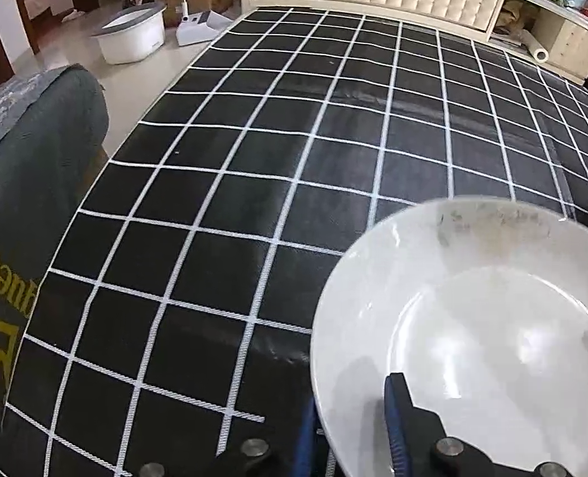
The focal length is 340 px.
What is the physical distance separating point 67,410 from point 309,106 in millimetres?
254

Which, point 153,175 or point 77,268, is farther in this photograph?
point 153,175

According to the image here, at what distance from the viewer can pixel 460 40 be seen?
358 mm

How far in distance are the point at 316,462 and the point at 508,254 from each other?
13.4cm

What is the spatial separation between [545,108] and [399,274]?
30.9 centimetres

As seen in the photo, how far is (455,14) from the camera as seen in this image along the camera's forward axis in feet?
3.693

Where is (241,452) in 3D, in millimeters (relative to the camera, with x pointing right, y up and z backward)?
(-15, -50, -70)

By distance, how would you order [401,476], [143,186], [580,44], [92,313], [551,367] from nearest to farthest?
[401,476], [551,367], [92,313], [143,186], [580,44]

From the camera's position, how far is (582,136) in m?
0.258

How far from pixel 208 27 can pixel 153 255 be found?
139.0 centimetres

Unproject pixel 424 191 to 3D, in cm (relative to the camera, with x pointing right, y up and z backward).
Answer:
(8.0, 3.1, -20.1)

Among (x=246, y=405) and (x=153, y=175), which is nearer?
(x=246, y=405)

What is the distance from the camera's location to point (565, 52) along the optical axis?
104.3 cm

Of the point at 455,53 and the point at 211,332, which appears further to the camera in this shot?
the point at 455,53

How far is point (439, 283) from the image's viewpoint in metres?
0.144

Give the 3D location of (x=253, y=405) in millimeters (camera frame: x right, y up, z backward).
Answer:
(-20, -71, -135)

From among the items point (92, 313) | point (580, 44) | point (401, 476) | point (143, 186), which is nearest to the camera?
point (401, 476)

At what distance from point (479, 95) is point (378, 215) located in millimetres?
199

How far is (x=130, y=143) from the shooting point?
9.32 inches

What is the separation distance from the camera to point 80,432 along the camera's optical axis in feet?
0.414

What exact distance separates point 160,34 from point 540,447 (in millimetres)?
1640

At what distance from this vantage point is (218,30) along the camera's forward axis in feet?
4.046

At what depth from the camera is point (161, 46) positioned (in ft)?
4.209
